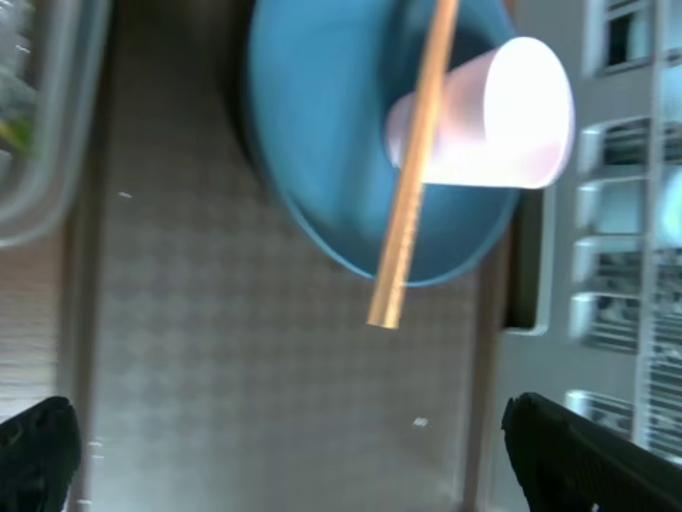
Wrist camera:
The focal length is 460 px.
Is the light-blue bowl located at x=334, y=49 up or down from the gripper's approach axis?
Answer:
Up.
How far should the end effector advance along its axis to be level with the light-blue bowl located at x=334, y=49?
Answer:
23.0 centimeters.
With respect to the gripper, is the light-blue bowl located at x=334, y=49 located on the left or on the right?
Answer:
Right.
